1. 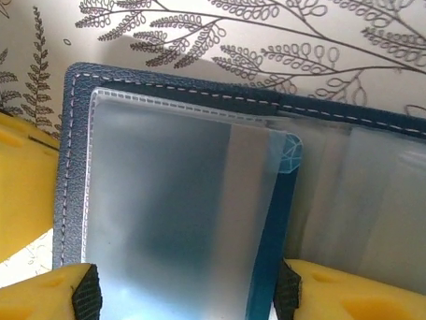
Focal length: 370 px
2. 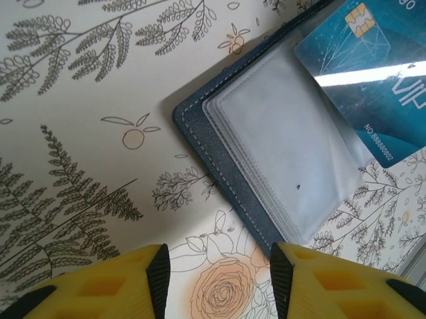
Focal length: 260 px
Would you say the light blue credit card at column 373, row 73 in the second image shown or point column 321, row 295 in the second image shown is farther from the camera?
The light blue credit card at column 373, row 73 in the second image shown
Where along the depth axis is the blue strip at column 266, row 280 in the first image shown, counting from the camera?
0.092 meters
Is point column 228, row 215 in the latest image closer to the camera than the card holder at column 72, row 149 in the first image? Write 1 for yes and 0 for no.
0
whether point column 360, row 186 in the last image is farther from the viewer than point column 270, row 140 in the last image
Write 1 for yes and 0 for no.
1
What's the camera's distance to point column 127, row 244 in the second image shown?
0.107 meters
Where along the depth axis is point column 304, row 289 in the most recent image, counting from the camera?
0.061 meters
